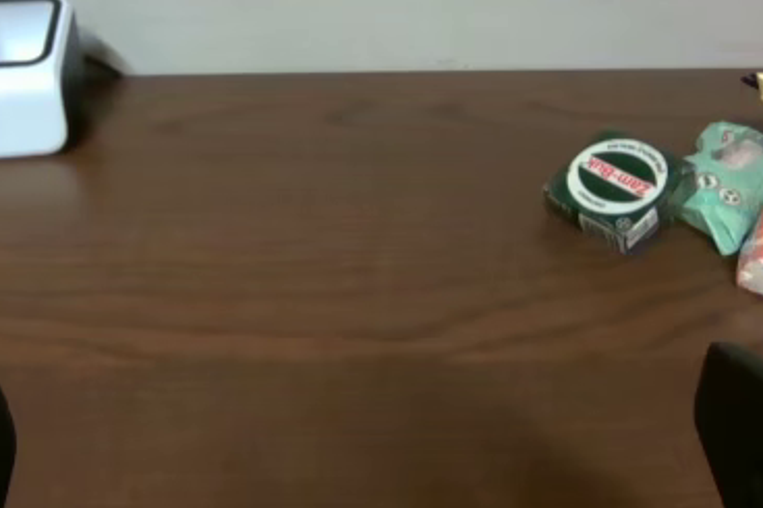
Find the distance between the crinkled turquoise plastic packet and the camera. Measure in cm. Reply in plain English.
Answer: Maybe 41.1 cm.
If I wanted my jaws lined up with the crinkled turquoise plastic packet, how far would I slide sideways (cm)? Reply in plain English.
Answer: Approximately 25.2 cm right.
